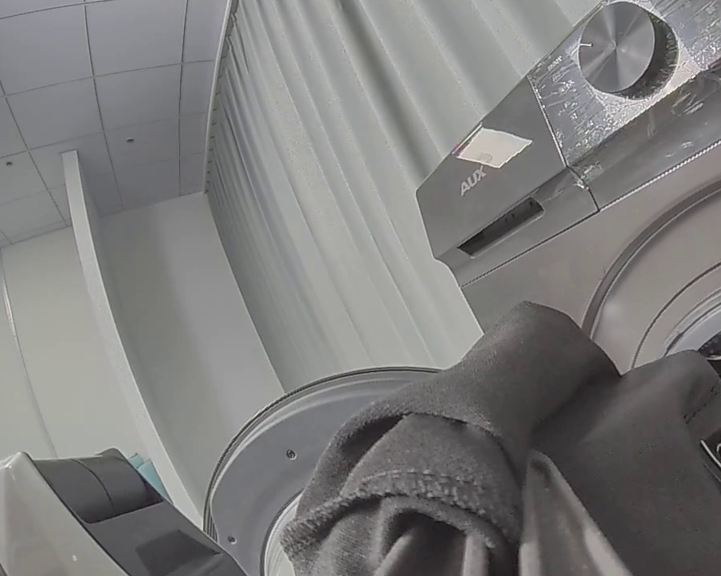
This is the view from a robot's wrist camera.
the pleated pale curtain @ (398,18) distance from viewpoint (centimeters): 111
straight-line distance the pleated pale curtain @ (398,18) to the point at (184,334) (centimeters): 357
measured distance the point at (257,119) to the point at (245,274) (centimeters): 171
farther from lens, the point at (245,274) or the point at (287,212): point at (245,274)
